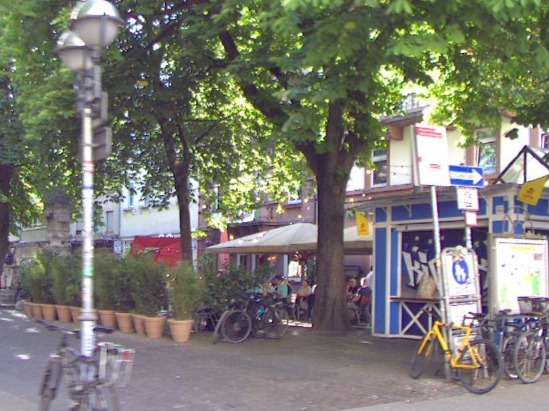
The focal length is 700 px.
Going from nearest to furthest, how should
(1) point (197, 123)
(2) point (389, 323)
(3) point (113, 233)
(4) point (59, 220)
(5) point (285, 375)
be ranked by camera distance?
(5) point (285, 375) → (2) point (389, 323) → (1) point (197, 123) → (4) point (59, 220) → (3) point (113, 233)

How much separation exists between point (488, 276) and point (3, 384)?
7.00 metres

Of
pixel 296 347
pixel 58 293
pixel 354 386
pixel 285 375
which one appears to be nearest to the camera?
pixel 354 386

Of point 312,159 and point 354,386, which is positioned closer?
point 354,386

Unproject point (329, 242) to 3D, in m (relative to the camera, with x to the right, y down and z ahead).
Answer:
(1.23, 0.86, 17.26)

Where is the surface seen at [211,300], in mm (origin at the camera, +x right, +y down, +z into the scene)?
(-1460, 2087, 15894)

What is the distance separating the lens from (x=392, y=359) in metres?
11.5

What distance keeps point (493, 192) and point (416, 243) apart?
2142mm

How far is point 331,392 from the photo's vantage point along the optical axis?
896 cm

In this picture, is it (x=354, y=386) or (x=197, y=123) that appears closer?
(x=354, y=386)

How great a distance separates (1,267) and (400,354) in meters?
21.8

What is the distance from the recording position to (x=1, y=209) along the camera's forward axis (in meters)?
34.0

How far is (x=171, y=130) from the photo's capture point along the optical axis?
21.0 m

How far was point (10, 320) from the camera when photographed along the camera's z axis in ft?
58.4

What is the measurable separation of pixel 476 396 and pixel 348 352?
361 centimetres

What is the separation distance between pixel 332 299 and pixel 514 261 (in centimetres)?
634

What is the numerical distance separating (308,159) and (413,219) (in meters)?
3.22

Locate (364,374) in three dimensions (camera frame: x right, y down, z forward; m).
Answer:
(1.24, 2.32, 10.23)

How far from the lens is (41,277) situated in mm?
20688

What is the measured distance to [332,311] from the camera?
17.0 meters

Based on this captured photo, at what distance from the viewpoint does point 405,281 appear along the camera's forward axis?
15992 mm

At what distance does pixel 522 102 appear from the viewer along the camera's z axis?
13897 mm

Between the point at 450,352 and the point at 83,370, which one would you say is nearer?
the point at 83,370
